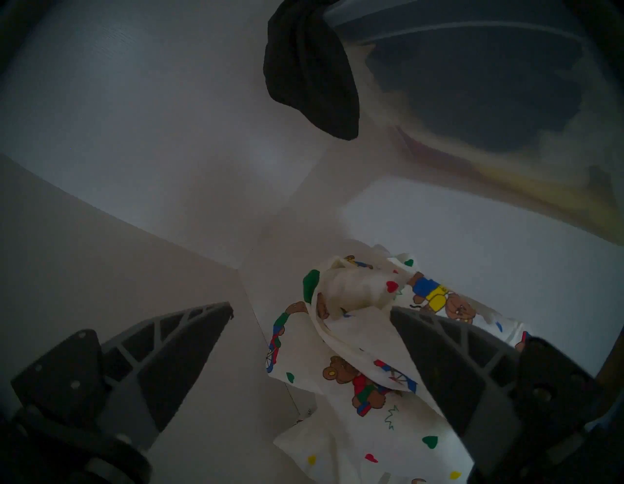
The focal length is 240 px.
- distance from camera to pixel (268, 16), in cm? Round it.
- I'd estimate 33 cm.
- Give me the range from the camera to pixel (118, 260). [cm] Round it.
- It's roughly 29 cm from the lens.
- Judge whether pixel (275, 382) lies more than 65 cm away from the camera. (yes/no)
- No.
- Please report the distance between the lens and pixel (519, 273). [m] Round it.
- Depth: 0.19 m.
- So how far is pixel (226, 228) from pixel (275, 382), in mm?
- Somewhere around 297 mm.
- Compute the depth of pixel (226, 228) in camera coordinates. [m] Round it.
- 0.47 m from the camera.
